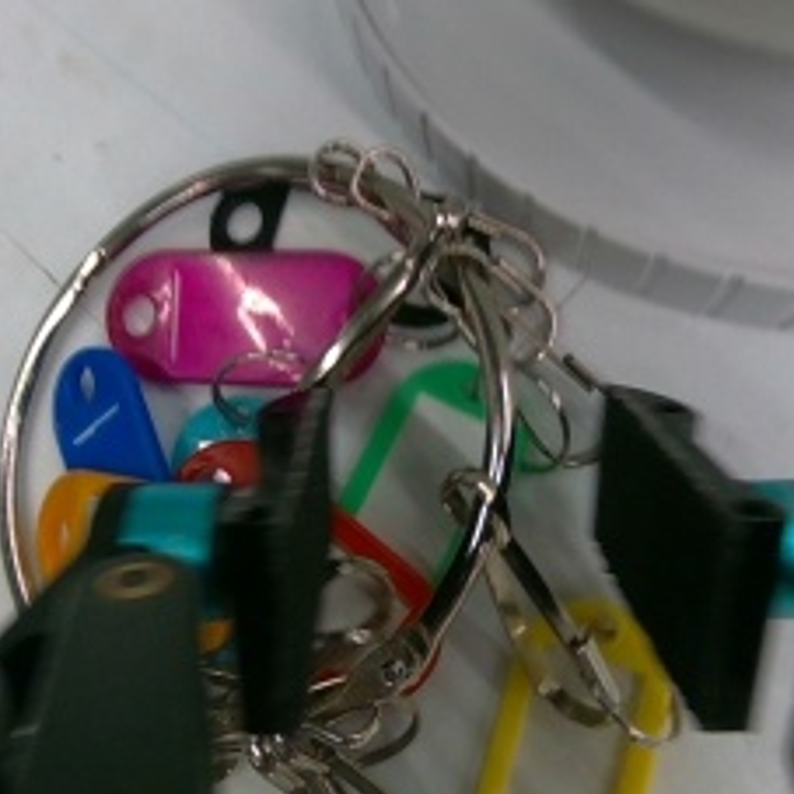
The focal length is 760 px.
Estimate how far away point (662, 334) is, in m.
0.115
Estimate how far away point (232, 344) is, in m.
0.119
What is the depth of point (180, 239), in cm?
13.1
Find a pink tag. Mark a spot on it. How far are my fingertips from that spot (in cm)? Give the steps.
Where the fingertips would meet: pixel (448, 463), depth ≈ 11.2 cm
Pink tag: pixel (225, 316), depth ≈ 12.0 cm
Ahead = object depth − fingertip depth = 12.0 − 11.2 = 0.8 cm
Right of the fingertips ≈ -3.4 cm
Down from the fingertips ≈ -2.3 cm
Distance = √(ahead² + right² + down²) = √(0.8² + (-3.4)² + (-2.3)²) = 4.2 cm
